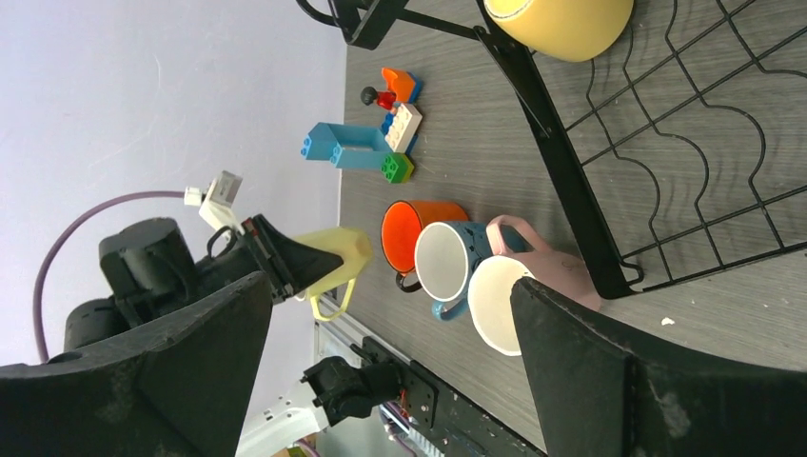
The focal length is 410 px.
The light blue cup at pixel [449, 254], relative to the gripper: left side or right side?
right

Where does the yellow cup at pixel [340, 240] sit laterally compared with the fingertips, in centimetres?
left 7.2 centimetres

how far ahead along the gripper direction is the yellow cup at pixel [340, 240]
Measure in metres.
0.256 metres

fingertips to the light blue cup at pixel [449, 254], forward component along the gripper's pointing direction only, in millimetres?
189 millimetres

